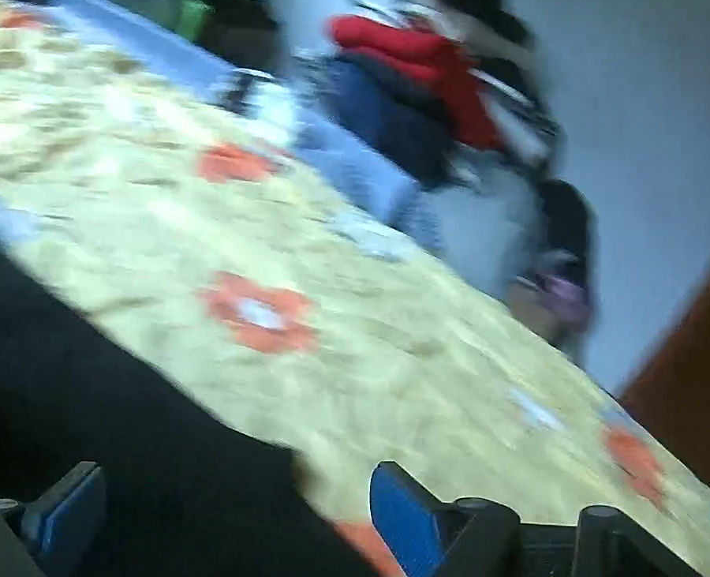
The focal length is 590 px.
* **the spot at column 623, row 110 distance to camera (cm):** 225
* **the spot at column 638, row 548 camera distance (cm):** 8
* **the spot at column 674, row 101 observed depth (cm):** 214
* **the spot at column 288, row 192 depth value (cm):** 72
* **farthest of the spot at column 602, row 533 and the spot at column 315, row 133:** spot at column 315, row 133
* **the spot at column 374, row 294 z distance from camera (cm):** 58
* **d(the spot at column 602, row 533, the spot at column 623, row 110) (cm):** 256
